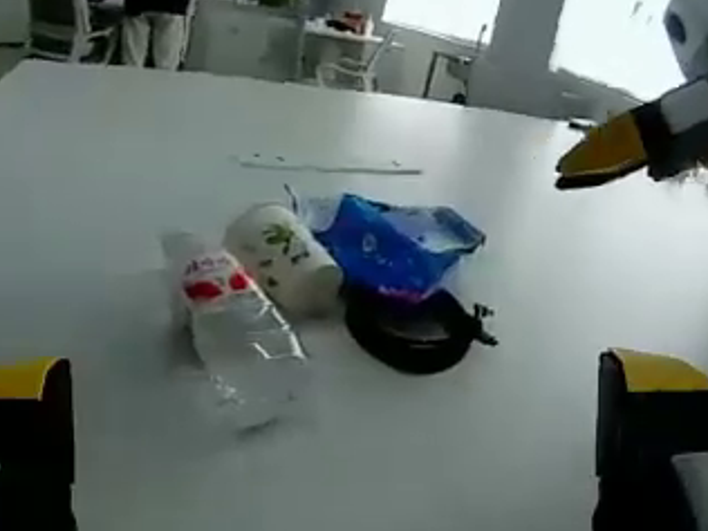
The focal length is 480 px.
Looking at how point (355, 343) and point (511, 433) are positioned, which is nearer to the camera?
point (511, 433)

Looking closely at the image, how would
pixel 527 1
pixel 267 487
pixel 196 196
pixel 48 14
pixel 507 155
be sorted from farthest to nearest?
pixel 527 1, pixel 48 14, pixel 507 155, pixel 196 196, pixel 267 487

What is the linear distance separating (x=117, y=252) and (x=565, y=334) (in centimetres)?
41.8

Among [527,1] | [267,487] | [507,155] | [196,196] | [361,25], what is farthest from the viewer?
[361,25]

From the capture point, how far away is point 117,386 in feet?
0.871

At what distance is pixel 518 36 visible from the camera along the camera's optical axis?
2845 millimetres

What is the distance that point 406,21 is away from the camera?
4.021m

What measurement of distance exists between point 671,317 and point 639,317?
0.185 feet

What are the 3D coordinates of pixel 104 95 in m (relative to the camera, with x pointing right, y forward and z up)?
(-0.469, 0.750, 0.297)

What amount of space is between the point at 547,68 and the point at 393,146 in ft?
7.888

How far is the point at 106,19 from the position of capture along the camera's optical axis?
2553 millimetres

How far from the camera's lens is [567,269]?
0.546m

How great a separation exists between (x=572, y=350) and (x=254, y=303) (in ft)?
0.949

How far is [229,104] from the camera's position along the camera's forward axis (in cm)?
87.5

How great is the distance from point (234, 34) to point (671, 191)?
5.196 feet

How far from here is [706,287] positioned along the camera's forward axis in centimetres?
56.5

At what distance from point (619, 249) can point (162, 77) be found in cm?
99.8

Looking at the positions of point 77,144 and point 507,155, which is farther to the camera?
point 507,155

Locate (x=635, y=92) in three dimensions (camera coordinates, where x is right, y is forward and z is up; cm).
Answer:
(164.9, 225.0, 89.5)

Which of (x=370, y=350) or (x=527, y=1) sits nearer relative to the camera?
(x=370, y=350)

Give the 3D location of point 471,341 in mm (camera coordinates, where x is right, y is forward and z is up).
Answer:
(96, 380, -65)

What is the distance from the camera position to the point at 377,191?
64.4 cm

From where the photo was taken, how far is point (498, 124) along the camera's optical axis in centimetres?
129.2
